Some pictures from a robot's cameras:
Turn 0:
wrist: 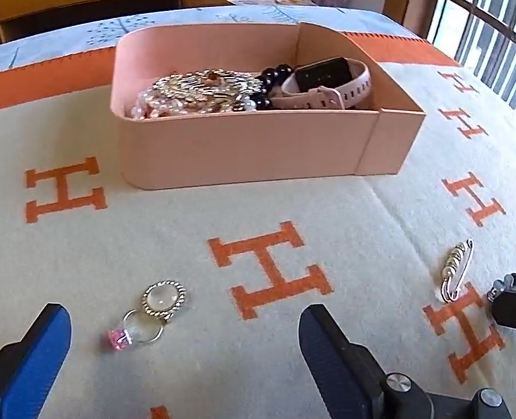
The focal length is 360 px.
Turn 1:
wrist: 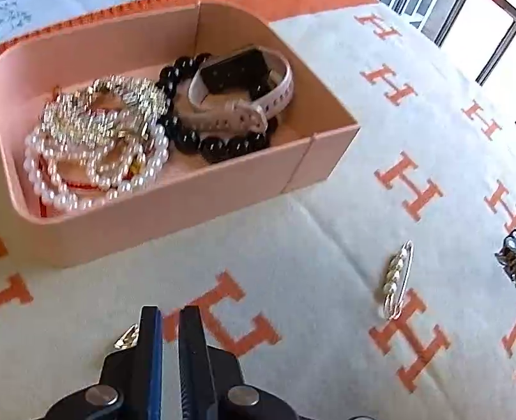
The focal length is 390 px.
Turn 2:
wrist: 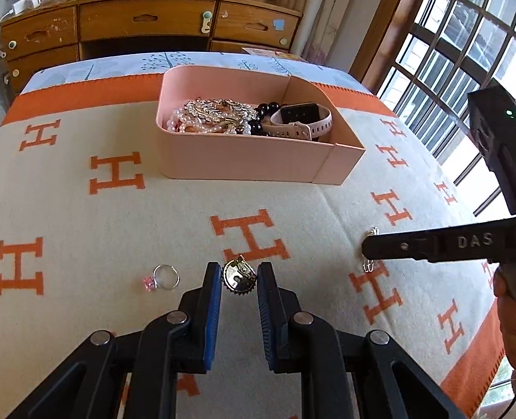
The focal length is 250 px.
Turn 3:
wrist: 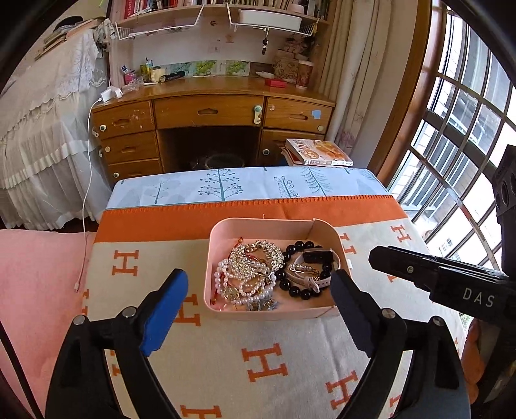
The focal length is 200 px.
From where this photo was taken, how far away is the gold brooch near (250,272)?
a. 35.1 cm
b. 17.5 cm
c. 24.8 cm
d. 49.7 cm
c
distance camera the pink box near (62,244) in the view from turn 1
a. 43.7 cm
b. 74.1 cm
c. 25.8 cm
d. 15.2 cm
d
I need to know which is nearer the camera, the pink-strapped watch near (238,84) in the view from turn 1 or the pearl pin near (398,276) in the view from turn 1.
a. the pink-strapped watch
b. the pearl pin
b
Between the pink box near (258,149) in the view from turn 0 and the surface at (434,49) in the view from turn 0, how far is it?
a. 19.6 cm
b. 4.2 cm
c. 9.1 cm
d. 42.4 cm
d
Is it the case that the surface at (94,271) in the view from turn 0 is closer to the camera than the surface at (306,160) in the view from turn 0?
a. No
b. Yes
b
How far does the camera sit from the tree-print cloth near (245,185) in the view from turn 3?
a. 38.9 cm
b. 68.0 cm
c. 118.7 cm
a
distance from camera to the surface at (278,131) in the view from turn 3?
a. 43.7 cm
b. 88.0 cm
b
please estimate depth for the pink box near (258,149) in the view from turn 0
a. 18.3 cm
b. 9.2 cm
a
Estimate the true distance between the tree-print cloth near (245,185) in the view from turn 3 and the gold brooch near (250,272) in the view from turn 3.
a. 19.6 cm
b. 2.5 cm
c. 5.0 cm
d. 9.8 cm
a
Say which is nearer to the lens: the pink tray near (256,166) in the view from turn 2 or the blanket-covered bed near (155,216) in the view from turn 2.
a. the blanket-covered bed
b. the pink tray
a
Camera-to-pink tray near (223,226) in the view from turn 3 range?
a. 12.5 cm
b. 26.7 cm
b
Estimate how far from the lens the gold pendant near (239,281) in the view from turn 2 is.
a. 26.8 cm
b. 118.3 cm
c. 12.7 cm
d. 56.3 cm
c
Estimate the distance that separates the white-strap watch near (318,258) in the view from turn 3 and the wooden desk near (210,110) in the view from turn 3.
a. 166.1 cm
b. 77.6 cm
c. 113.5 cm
b
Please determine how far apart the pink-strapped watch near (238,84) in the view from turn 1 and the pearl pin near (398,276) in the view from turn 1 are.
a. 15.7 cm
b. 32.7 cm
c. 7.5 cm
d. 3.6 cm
a
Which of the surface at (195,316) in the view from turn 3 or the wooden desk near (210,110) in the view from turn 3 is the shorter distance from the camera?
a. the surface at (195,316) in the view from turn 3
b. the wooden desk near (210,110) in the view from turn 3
a
